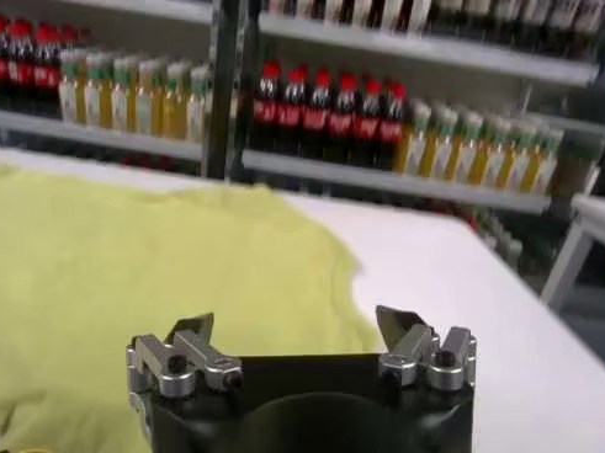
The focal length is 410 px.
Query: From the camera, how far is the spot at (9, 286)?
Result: 12.0 inches.
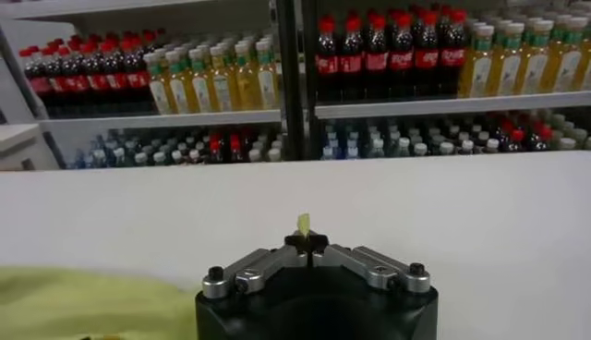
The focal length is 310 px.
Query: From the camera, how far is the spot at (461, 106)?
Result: 35.2 inches.
